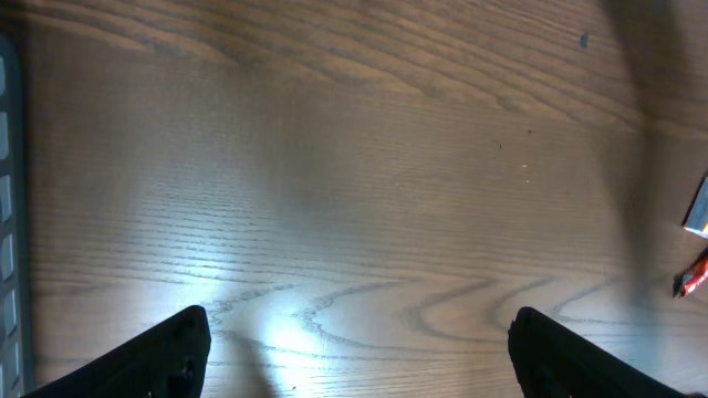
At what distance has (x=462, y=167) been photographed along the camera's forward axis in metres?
0.356

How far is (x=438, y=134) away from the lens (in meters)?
0.341

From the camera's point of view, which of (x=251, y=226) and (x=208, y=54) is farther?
(x=251, y=226)

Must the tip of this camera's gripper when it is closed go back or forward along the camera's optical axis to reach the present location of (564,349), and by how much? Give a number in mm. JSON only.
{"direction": "back", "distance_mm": 24}

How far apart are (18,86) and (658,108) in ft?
1.996

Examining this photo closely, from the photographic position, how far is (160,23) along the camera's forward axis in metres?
0.258

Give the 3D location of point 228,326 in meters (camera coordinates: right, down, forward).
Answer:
(-0.114, 0.113, 0.318)

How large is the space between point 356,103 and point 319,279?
0.163m

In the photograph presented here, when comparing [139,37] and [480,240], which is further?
[480,240]

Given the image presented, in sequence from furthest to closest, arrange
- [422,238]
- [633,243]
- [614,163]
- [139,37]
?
[633,243], [614,163], [422,238], [139,37]

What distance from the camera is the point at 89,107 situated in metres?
0.255

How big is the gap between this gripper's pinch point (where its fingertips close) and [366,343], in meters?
0.291

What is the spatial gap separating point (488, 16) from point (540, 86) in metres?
0.091

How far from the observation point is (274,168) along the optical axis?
0.993 ft

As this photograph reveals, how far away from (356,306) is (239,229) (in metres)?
0.136

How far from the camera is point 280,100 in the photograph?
0.293 metres

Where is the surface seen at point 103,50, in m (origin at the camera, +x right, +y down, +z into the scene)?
(-0.179, -0.106, 0.251)

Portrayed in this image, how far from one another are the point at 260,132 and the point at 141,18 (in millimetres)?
113

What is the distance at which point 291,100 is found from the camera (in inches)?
11.63

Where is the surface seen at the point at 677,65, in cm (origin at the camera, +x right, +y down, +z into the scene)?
(37.2, -15.6, 41.3)

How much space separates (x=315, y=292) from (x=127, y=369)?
278 millimetres

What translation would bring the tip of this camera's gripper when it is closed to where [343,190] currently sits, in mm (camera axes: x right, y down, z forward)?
(-11, -42, 229)

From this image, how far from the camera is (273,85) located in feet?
0.948

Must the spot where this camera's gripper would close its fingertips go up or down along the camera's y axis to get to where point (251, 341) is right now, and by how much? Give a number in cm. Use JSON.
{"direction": "down", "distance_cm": 9.5}

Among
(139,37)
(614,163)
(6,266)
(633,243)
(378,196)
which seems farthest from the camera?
(633,243)

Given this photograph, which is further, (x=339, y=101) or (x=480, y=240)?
(x=480, y=240)

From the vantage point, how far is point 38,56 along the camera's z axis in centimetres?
24.1
